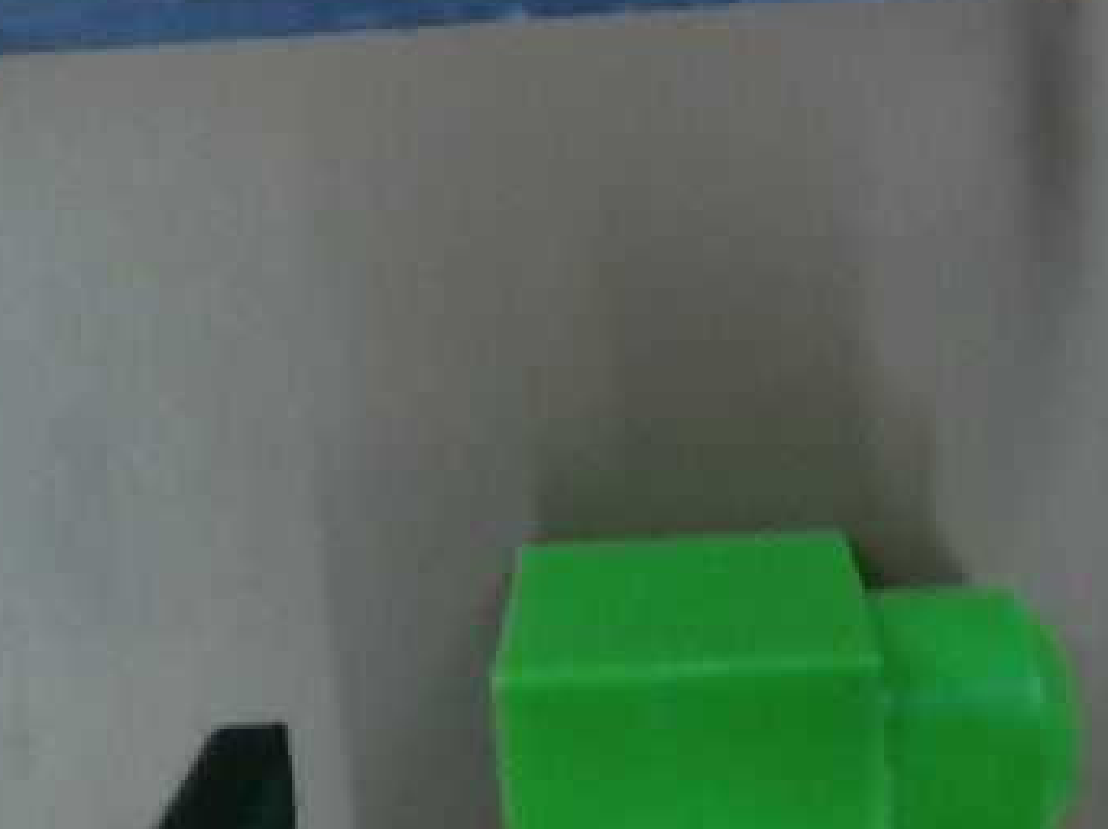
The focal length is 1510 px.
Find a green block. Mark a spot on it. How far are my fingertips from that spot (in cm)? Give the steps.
Where the fingertips would meet: pixel (742, 752), depth ≈ 16.0 cm
Green block: pixel (737, 730), depth ≈ 14.5 cm
Forward = object depth - fingertip depth = 14.5 - 16.0 = -1.5 cm
Right of the fingertips ≈ -0.2 cm
Down from the fingertips ≈ -0.8 cm
Distance = √(forward² + right² + down²) = √((-1.5)² + (-0.2)² + (-0.8)²) = 1.7 cm
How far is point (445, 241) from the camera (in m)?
0.17
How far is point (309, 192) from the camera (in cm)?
16.8
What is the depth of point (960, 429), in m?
0.17
